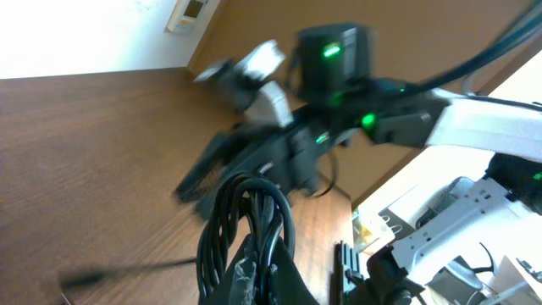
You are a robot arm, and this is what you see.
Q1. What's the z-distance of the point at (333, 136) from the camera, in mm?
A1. about 280 mm

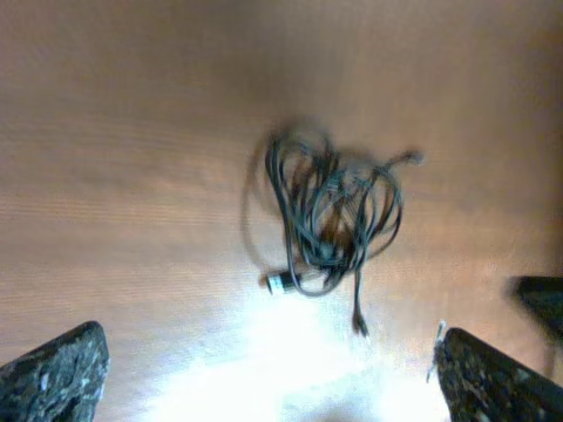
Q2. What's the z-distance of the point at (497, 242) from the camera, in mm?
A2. about 577 mm

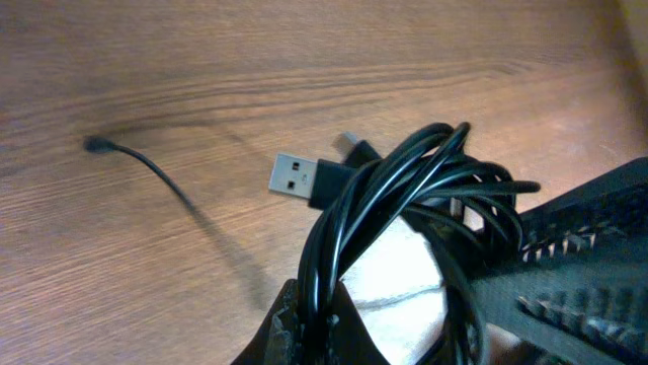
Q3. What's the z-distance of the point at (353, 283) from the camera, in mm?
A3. about 285 mm

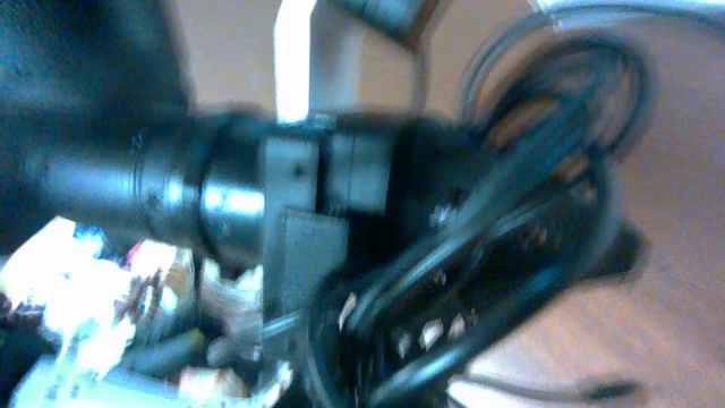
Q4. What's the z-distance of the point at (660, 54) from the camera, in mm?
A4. about 506 mm

